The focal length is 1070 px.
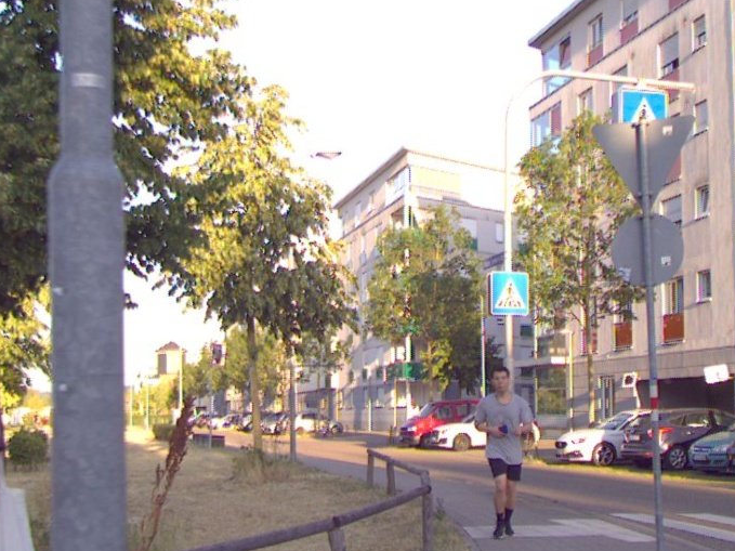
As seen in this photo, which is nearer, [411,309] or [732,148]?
[732,148]

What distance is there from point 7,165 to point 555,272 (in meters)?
24.4

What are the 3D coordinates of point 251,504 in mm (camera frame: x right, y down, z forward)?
(-1573, 3002, 14363)

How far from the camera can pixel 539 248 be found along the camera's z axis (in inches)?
1309

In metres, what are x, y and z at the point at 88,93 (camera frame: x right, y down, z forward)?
(-0.58, -0.36, 2.26)

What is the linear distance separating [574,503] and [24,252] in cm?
932

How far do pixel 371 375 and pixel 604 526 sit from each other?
221 ft

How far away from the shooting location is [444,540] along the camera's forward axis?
35.3 feet

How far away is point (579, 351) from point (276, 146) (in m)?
30.4

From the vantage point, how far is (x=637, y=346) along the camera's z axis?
41.6 m

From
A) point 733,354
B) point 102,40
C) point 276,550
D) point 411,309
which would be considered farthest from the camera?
point 411,309

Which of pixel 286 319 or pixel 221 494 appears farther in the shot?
pixel 286 319

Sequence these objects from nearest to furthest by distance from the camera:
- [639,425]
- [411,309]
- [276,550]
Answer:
[276,550], [639,425], [411,309]

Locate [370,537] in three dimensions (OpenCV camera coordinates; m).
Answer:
(0.03, 2.69, 11.29)

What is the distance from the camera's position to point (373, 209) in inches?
3180

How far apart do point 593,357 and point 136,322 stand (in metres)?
43.6

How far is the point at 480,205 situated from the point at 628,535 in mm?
65327

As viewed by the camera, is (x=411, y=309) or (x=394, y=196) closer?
(x=411, y=309)

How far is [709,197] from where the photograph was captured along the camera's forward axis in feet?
122

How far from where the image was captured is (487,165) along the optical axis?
77.6m

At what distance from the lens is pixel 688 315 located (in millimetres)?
38040

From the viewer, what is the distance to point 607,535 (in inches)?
445

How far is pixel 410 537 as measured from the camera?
434 inches
